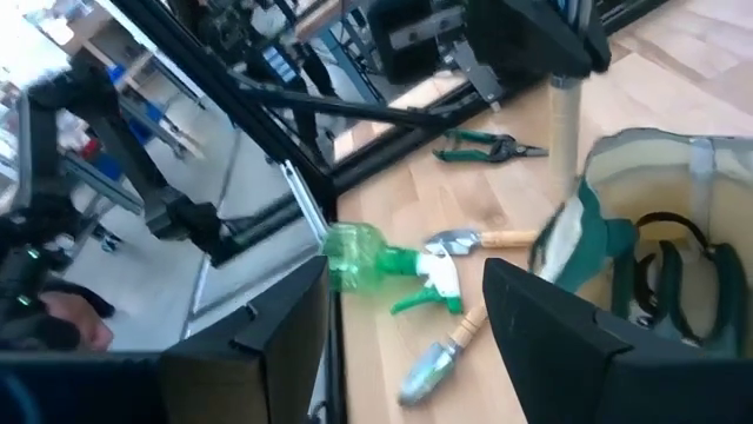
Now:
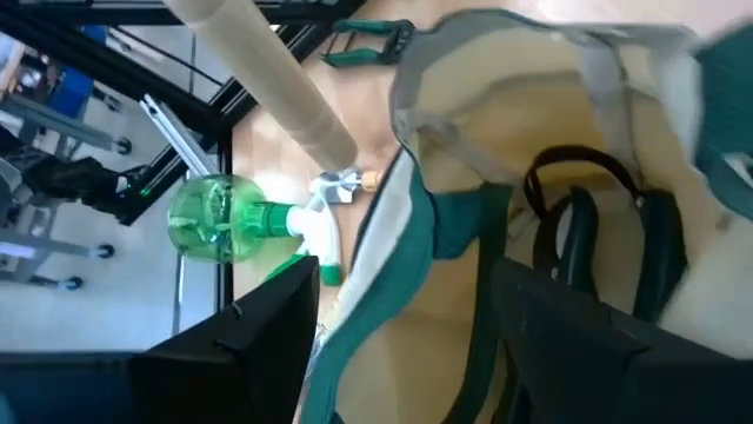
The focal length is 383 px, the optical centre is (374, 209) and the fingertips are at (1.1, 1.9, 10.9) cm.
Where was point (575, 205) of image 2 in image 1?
[665, 253]
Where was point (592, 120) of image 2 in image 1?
[685, 197]
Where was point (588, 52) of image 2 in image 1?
[698, 154]
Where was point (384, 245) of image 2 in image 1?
[564, 249]
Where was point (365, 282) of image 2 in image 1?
[560, 264]
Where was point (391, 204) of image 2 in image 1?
[565, 227]
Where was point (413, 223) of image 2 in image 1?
[586, 236]
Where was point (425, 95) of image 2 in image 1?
[589, 171]
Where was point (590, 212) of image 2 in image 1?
[676, 258]
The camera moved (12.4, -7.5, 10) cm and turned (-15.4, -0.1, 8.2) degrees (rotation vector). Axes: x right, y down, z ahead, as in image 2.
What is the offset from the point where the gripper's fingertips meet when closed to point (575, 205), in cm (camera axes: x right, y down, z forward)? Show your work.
Match in image 1: (665, 253)
Lens distortion: small
With the camera's turn undone = (665, 253) rotated by (15.4, 0.1, -8.2) degrees = (668, 106)
Shift in y = 106 - 205 = -99 px
Pixels from centre = 106 - 209 = -103 px
Depth = (focal length * move down - pixels from centre * move ahead) / shift = (383 * (-7.5) - (-103) * 10) / (-99) = (-2872.5 - (-1030)) / (-99) = -1842.5 / (-99) = 18.6 cm
Right of the camera = (x - centre x) * depth / focal length = (575 - 374) * 18.6 / 383 = 9.8 cm
Down from the camera = (y - centre y) * depth / focal length = (205 - 209) * 18.6 / 383 = -0.2 cm
Offset = (right, down, depth) - fingertips = (9.8, -0.2, 18.6) - (1.1, 1.9, 10.9) = (8.7, -2.1, 7.7) cm
If I closed now, would that point be between the fingertips? no
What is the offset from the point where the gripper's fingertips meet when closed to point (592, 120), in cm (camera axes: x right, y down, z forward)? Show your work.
Match in image 1: (685, 197)
Lens distortion: small
With the camera's turn undone = (685, 197) rotated by (15.4, 0.1, -8.2) degrees = (693, 42)
Shift in x = 693 - 592 = 101 px
Pixels from centre = 693 - 374 = 319 px
Depth = (focal length * move right - pixels from centre * move ahead) / shift = (383 * 12.4 - 319 * 10) / 101 = (4749.2 - 3190) / 101 = 1559.2 / 101 = 15.4 cm
Right of the camera = (x - centre x) * depth / focal length = (592 - 374) * 15.4 / 383 = 8.8 cm
Down from the camera = (y - centre y) * depth / focal length = (120 - 209) * 15.4 / 383 = -3.6 cm
Offset = (right, down, depth) - fingertips = (8.8, -3.6, 15.4) - (1.1, 1.9, 10.9) = (7.7, -5.5, 4.5) cm
If I closed now, would that point be between the fingertips? no
